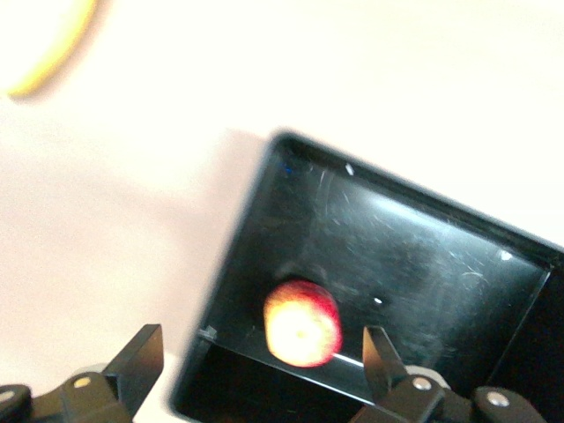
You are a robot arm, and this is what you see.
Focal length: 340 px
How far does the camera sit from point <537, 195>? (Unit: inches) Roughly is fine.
Somewhere near 13 in.
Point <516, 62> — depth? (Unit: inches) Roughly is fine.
About 13 in from the camera.
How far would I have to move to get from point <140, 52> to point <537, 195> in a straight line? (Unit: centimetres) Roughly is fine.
Roughly 41 cm.
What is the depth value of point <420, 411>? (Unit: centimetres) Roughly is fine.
It's about 9 cm away.
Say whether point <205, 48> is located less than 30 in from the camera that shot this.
Yes.
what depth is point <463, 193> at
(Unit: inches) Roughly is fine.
Somewhere near 13 in.
